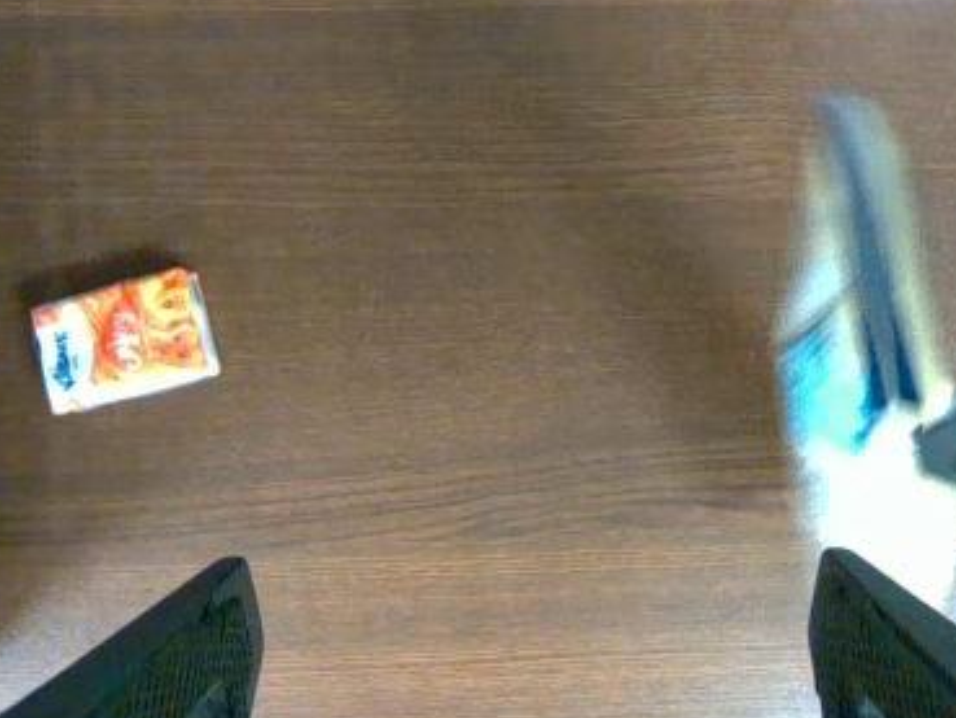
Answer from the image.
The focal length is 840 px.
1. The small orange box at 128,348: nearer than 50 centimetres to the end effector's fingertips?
yes
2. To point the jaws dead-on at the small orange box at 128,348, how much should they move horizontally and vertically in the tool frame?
19.4 centimetres left and 12.0 centimetres down
